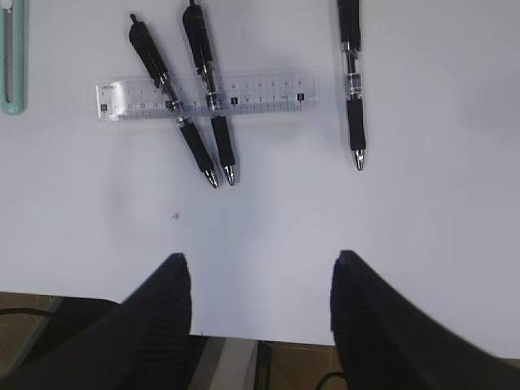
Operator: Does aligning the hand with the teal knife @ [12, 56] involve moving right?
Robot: No.
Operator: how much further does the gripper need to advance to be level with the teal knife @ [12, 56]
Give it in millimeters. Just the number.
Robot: 231
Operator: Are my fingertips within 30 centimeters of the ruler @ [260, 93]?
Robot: Yes.
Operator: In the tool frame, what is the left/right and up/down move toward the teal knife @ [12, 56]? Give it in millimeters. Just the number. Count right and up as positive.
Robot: (-187, 31)
